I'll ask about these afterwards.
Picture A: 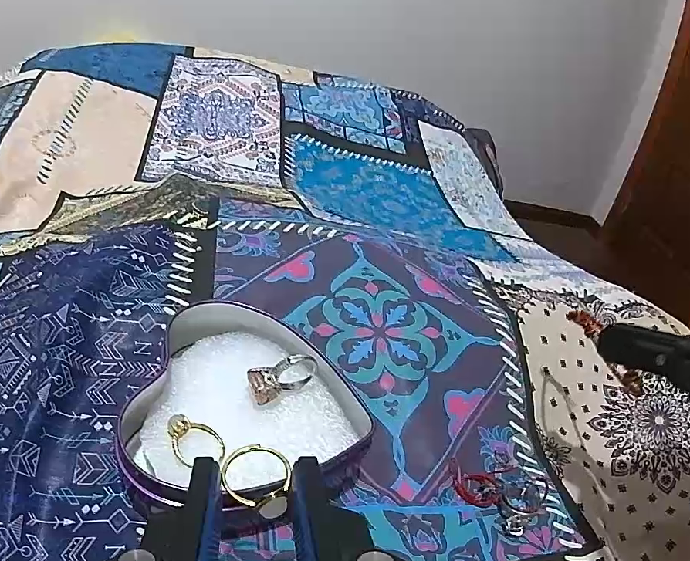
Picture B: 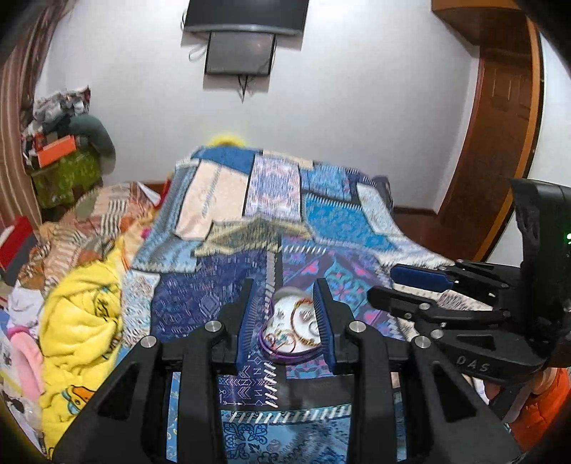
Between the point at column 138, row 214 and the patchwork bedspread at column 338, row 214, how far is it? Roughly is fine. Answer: 753 mm
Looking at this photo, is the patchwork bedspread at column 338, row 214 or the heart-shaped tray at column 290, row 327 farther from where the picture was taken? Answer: the patchwork bedspread
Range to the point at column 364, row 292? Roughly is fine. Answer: 325 mm
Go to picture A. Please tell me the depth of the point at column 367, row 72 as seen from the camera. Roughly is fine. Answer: 1434 mm
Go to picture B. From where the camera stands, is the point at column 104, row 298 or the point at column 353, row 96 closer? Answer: the point at column 104, row 298
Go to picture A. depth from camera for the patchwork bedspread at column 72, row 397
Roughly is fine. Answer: 182 mm
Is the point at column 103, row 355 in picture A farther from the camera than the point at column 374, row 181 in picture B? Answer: no
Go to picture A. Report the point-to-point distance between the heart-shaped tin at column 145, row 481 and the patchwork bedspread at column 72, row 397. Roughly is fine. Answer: 74 mm
